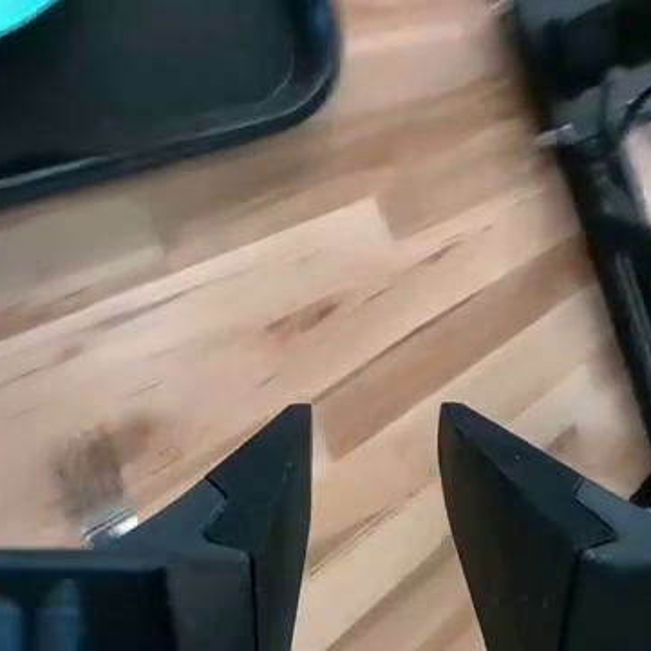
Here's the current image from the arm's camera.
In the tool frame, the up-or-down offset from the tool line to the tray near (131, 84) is 7.2 cm up.
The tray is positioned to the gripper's left.
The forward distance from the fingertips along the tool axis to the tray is 21.5 cm.
